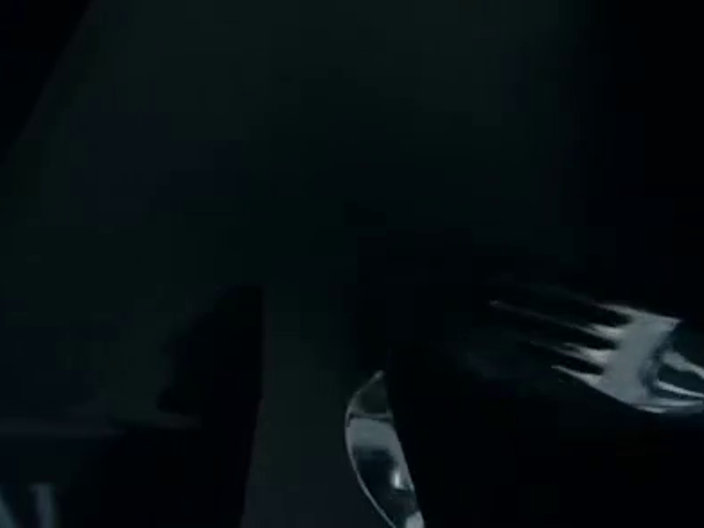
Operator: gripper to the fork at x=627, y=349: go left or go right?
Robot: right
